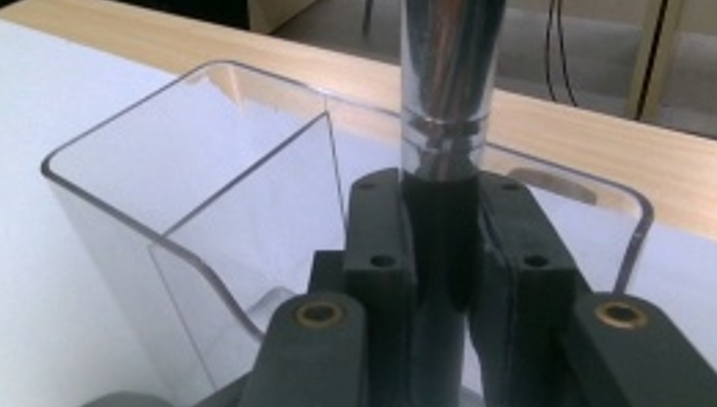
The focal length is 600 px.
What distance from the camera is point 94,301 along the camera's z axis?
0.810 feet

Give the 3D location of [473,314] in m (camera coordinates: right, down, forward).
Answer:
(0.017, 0.016, 0.087)

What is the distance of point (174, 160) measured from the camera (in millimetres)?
173

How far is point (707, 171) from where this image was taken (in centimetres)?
29.5

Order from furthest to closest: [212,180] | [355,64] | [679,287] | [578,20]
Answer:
[578,20] > [355,64] > [679,287] > [212,180]

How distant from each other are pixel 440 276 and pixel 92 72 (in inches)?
14.71

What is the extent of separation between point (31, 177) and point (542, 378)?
31.0 centimetres

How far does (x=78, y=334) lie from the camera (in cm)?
23.5

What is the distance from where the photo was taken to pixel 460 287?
0.089m

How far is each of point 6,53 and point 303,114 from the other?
36.9cm

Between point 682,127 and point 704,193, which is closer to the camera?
point 704,193

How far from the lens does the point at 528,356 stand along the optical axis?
7.5cm

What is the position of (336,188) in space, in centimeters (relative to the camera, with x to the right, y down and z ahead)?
(-0.6, -0.4, 17.3)

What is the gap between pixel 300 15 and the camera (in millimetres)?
2027

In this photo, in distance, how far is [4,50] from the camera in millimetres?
438

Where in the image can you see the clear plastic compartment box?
(215,169)

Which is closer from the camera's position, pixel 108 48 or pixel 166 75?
pixel 166 75

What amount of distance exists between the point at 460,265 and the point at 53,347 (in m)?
0.199
